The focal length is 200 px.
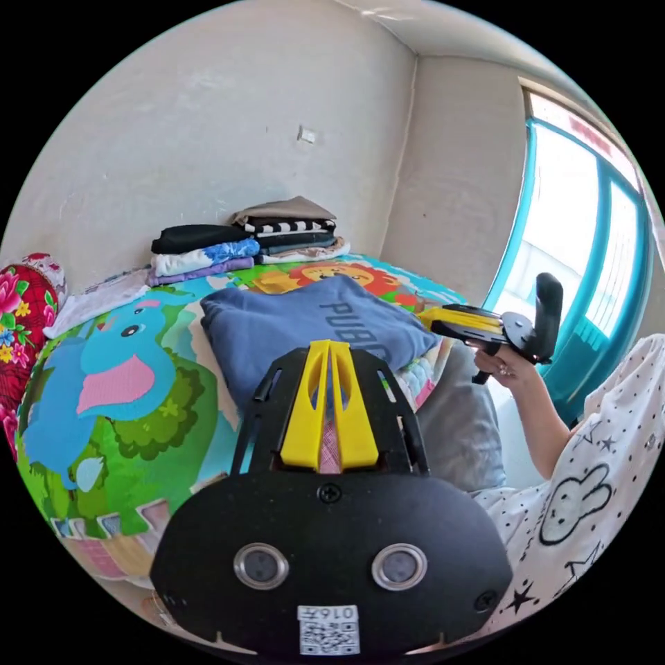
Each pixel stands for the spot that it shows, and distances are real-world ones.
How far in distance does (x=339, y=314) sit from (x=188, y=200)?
3.417 ft

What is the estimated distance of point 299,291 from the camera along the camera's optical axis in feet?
1.57

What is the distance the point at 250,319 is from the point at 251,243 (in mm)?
580

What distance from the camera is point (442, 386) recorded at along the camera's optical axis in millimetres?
450

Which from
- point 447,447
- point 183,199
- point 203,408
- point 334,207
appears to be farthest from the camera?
point 334,207

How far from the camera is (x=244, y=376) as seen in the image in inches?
9.40

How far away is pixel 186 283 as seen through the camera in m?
0.58

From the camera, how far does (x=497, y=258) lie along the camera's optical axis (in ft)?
4.27

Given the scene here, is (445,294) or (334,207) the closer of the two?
(445,294)

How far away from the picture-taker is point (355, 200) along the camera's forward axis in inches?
57.12

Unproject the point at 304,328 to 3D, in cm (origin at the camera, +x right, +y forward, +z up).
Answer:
(-5.3, 35.0, 1.8)

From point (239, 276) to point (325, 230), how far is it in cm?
49.1

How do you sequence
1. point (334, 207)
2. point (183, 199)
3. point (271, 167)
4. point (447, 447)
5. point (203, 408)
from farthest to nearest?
point (334, 207) → point (271, 167) → point (183, 199) → point (447, 447) → point (203, 408)

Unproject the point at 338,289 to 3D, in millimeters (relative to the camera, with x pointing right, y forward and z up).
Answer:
(12, 504, 128)

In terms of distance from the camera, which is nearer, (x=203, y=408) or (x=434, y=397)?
(x=203, y=408)

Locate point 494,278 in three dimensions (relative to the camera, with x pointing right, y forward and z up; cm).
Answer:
(148.0, 138.4, 55.4)

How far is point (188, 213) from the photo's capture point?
726 millimetres

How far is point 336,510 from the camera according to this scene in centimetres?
4.1

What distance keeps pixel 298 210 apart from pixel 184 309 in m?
0.75

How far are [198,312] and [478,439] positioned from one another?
2.436ft

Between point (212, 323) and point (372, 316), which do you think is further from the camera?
point (372, 316)

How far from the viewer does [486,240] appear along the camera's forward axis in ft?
4.27

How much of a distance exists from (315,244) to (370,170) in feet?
3.87
